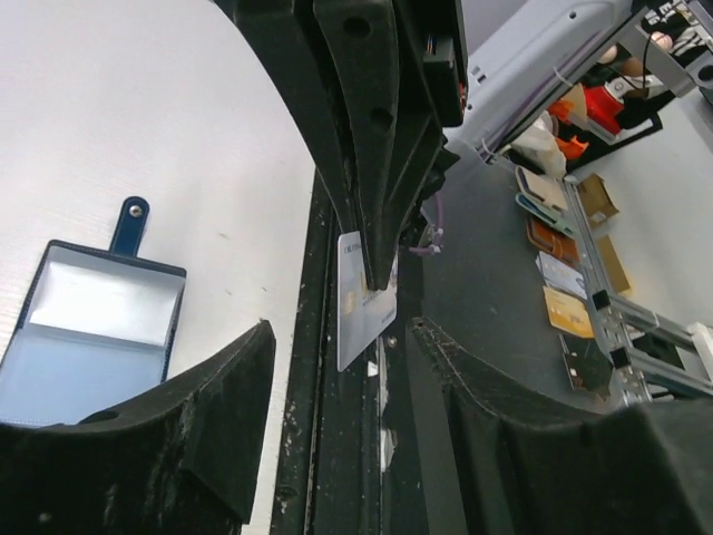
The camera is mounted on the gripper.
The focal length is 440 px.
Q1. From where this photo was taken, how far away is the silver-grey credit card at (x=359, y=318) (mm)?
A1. ~188 millimetres

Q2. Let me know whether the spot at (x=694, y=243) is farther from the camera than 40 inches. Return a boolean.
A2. true

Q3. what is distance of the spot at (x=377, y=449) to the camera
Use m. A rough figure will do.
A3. ~0.40 metres

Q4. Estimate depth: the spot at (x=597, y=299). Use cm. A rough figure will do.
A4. ~76 centimetres

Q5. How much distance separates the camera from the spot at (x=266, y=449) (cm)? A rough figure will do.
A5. ~35 centimetres

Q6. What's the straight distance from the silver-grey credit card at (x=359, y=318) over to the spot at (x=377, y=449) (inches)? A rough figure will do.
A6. ~10 inches

